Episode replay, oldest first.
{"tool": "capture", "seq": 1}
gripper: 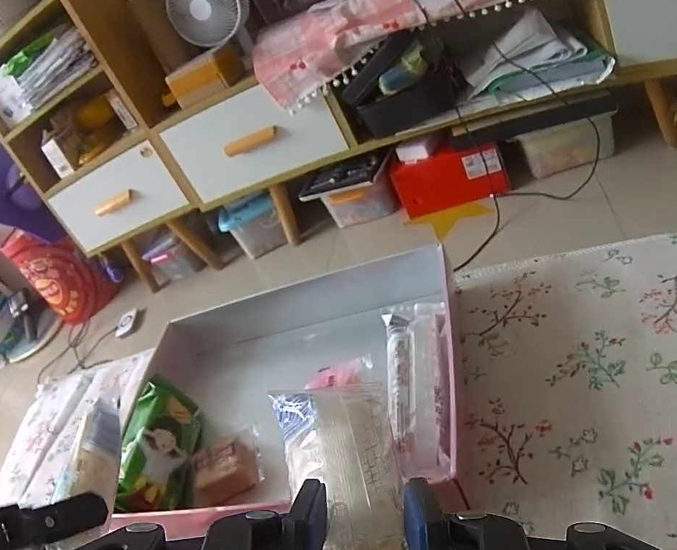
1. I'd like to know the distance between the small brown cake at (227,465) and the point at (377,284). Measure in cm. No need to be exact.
17 centimetres.
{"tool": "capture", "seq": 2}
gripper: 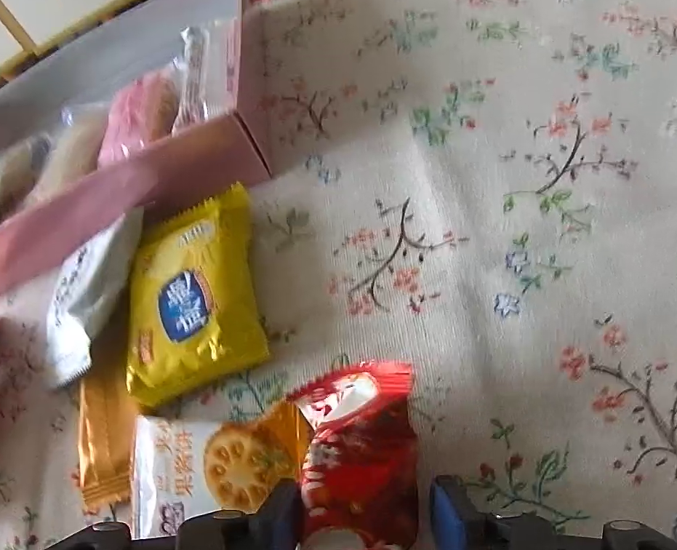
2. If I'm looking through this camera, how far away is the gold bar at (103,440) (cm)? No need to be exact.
19 centimetres.
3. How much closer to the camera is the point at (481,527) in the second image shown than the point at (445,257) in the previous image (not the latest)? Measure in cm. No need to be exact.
29 centimetres.
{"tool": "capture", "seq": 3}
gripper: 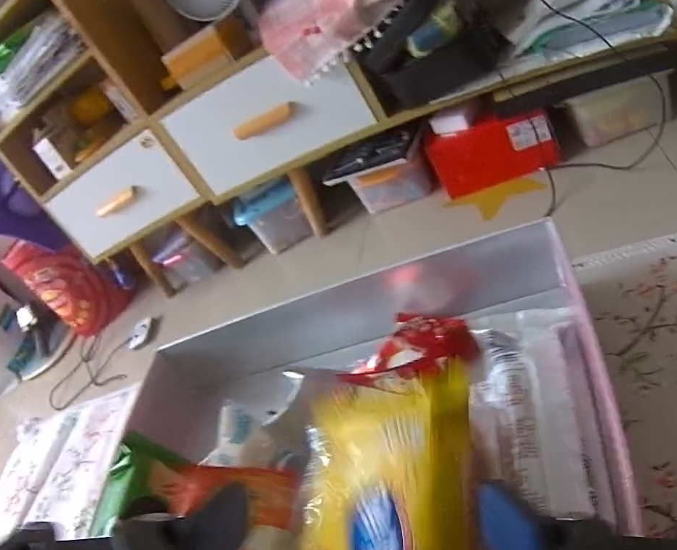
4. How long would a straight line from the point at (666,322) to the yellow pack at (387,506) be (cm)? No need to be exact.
16 centimetres.
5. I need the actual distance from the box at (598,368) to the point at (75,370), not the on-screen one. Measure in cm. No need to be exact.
142 centimetres.
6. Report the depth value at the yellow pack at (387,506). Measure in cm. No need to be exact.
17 centimetres.
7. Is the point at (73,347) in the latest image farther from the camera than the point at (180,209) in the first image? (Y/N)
Y.
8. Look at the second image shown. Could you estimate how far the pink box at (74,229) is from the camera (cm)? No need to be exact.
26 centimetres.
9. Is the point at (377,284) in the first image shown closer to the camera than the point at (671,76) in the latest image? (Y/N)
Y.
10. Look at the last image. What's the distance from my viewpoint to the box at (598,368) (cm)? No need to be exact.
17 centimetres.
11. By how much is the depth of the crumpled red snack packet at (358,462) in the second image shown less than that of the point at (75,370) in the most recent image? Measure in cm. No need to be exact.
121 centimetres.
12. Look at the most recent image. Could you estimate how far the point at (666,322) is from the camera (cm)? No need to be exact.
22 centimetres.
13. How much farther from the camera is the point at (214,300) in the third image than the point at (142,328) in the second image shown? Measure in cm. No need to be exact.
98 centimetres.
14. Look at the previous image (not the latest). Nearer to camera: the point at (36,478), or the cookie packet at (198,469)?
The cookie packet at (198,469).
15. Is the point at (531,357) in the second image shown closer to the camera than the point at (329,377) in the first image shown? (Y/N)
Y.
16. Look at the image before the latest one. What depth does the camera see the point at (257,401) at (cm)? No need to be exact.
19 centimetres.
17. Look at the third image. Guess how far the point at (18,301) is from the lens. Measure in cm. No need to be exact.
156 centimetres.
